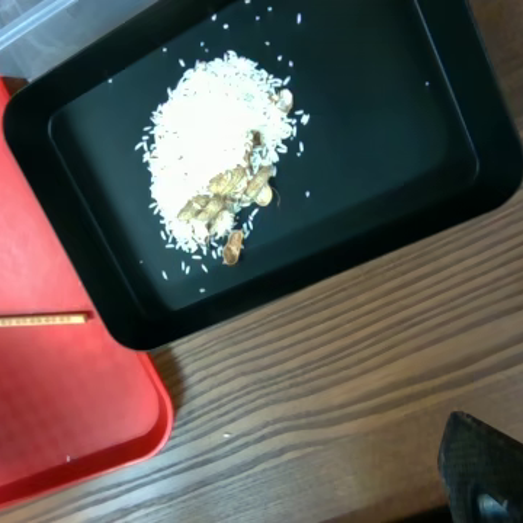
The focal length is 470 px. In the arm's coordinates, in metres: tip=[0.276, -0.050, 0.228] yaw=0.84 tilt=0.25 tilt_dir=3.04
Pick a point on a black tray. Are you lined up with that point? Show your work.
Black tray: at (410, 164)
Going straight down, the gripper lands at: (267, 236)
Offset right in the image ≈ 0.088 m
Offset up in the image ≈ 0.048 m
Image right, in the arm's axes = (cos(yaw), sin(yaw)) = (cos(0.84), sin(0.84)) = (0.667, 0.745)
Image up, in the arm's axes = (-sin(yaw), cos(yaw)) = (-0.745, 0.667)
Move = offset right · image right + offset up · image up = 0.088 · (0.667, 0.745) + 0.048 · (-0.745, 0.667) = (0.023, 0.098) m
New position = tip + move = (0.276, -0.050) + (0.023, 0.098) = (0.299, 0.048) m
Distance to move = √(0.023² + 0.098²) = 0.101 m
Lined up (within 0.02 m)? 0.101 ≥ 0.02, so no
